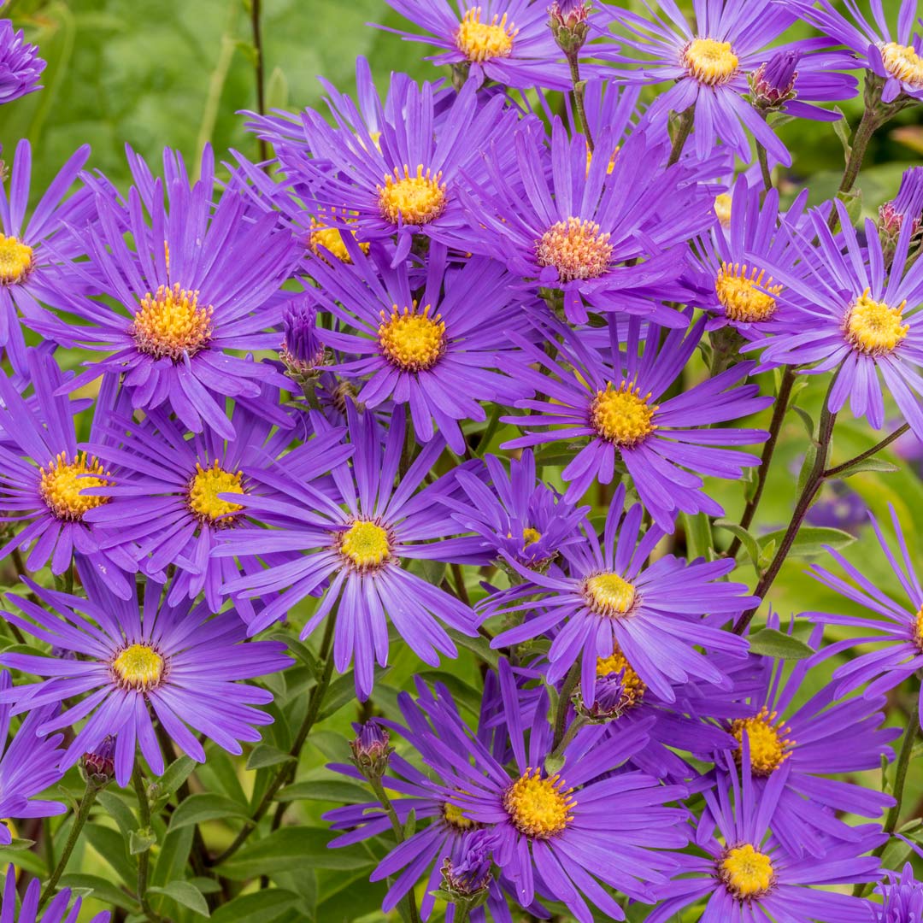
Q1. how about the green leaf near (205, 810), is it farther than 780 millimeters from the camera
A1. no

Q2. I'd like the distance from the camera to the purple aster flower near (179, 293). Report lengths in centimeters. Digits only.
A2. 31.0

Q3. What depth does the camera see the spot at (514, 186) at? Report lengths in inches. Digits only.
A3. 12.1

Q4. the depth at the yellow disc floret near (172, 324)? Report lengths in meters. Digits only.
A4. 0.302

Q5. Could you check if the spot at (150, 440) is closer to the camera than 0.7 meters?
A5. yes

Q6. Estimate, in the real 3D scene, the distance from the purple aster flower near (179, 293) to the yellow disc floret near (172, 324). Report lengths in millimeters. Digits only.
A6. 10

